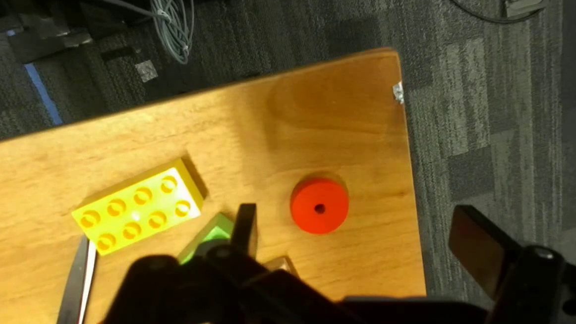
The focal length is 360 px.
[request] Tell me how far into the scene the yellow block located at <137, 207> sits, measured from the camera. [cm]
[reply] In camera coordinates, the yellow block located at <137, 207> has a depth of 20.0 centimeters.
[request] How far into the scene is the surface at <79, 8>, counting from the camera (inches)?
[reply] The z-distance from the camera to the surface at <79, 8> is 11.3 inches.
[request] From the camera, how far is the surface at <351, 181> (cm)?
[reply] The surface at <351, 181> has a depth from the camera of 23.0 centimeters.
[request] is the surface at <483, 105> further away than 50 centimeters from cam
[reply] Yes
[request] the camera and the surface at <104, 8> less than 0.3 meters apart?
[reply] No
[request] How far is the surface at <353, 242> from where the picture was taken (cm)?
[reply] Seen from the camera, the surface at <353, 242> lies at a depth of 24.5 centimeters.
